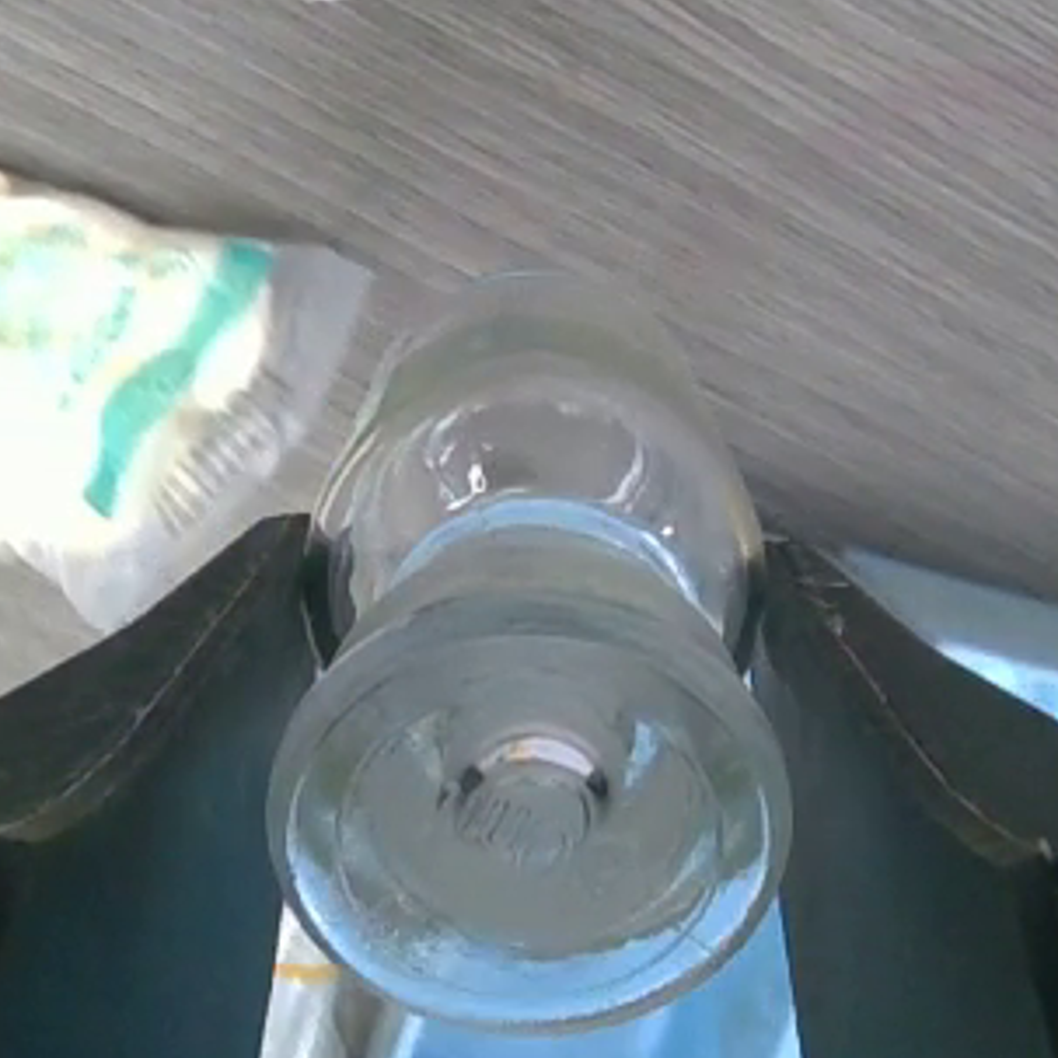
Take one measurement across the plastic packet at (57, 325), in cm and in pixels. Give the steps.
Actual size ≈ 7.4 cm
Endpoints: (17, 553), (80, 199)
Size in the image = sqrt((80 - 17)^2 + (553 - 199)^2) = 360 px
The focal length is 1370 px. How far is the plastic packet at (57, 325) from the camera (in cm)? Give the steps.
Depth = focal length * actual size / size in the image = 1370 * 7.4 / 360 = 28.2 cm
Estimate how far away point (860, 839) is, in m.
0.087
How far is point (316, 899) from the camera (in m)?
0.103
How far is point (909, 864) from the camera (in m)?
0.076
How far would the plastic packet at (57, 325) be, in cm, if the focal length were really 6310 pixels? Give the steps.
Depth = focal length * actual size / size in the image = 6310 * 7.4 / 360 = 129.7 cm
